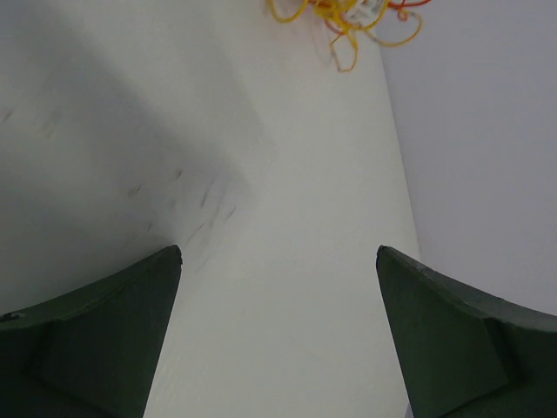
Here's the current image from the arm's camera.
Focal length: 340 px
which farther point [233, 406] or point [163, 178]: point [233, 406]
point [243, 194] behind point [102, 50] (depth) (inches): 3
point [504, 99] / point [102, 50] distance (inches): 13
point [119, 138] depth estimate (inches): 5
